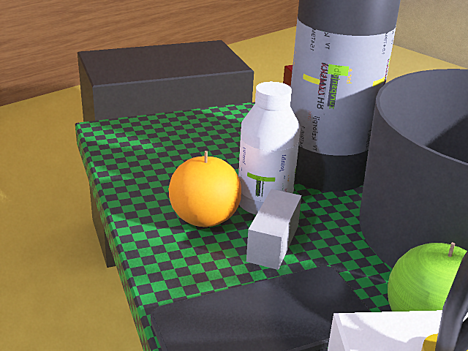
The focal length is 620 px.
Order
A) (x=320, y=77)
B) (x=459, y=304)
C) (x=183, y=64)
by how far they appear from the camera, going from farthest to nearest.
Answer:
(x=183, y=64)
(x=320, y=77)
(x=459, y=304)

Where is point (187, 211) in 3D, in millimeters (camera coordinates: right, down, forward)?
(-38, 30, 516)

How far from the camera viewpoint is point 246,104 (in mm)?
768

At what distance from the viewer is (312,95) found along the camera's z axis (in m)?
0.561

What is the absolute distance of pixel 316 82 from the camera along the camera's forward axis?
553 mm

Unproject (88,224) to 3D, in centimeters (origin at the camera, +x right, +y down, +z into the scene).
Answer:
(-47.7, 16.2, 204.6)

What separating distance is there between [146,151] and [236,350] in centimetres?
29.6

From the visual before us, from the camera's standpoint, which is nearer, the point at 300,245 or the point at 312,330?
the point at 312,330

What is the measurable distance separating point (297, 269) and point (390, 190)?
96 millimetres

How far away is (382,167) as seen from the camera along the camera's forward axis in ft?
1.606

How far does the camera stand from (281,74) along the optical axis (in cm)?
325.6

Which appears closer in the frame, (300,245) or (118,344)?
(300,245)

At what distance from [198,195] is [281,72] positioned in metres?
2.835

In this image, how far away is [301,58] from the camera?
558mm

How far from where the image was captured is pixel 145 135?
26.99 inches

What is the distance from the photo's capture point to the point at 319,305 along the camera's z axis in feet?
1.485

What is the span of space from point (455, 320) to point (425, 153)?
17.2cm

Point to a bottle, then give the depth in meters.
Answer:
(268,146), 0.525 meters
